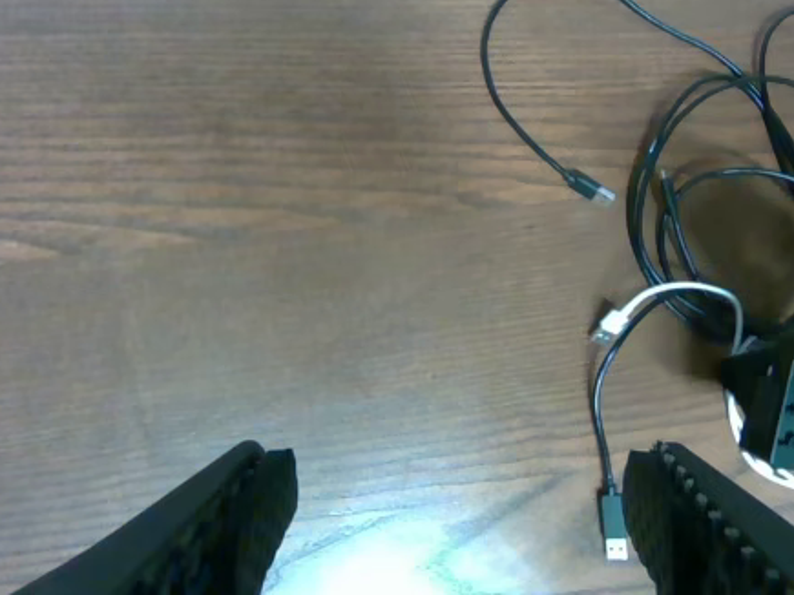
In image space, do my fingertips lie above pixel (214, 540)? yes
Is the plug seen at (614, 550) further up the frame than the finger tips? no
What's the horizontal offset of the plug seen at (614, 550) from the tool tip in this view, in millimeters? right 97
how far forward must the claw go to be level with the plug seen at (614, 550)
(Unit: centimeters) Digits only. 18.8
